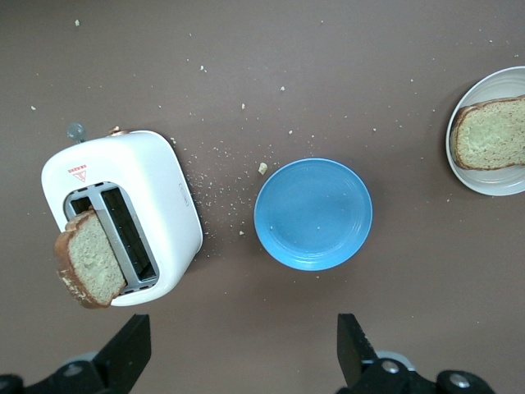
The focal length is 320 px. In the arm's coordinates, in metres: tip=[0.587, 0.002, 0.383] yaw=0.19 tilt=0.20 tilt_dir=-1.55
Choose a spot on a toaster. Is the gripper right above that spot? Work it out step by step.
Toaster: pixel (155, 193)
Where the gripper would land: (267, 171)
Error right in the picture ≈ -0.139 m
Error up in the picture ≈ 0.002 m
Picture right, in the arm's axes = (cos(yaw), sin(yaw)) = (cos(0.19), sin(0.19)) = (0.982, 0.189)
Picture up, in the arm's axes = (-sin(yaw), cos(yaw)) = (-0.189, 0.982)
Move = error right × picture right + error up × picture up = -0.139 × (0.982, 0.189) + 0.002 × (-0.189, 0.982) = (-0.137, -0.024) m
Goal = tip + move = (0.587, 0.002) + (-0.137, -0.024) = (0.450, -0.022) m
Distance to move = √((-0.137)² + (-0.024)²) = 0.139 m
Lined up (within 0.02 m)? 0.139 ≥ 0.02, so no
